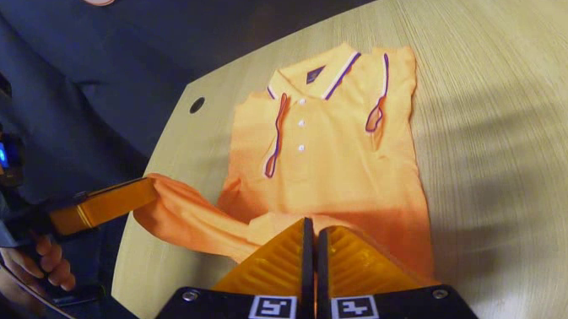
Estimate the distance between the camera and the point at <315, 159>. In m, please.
0.335 meters
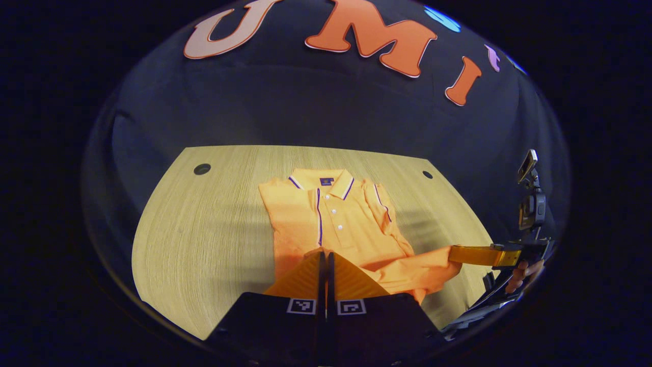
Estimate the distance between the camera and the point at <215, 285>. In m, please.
0.185 meters
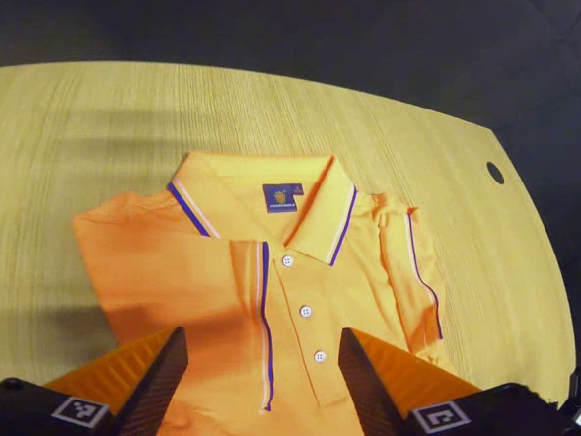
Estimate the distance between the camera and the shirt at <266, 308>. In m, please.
0.229 meters
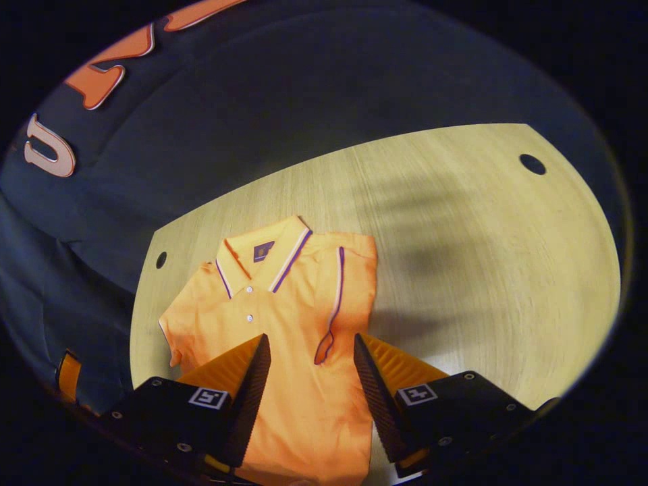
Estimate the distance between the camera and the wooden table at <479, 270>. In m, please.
0.193 meters
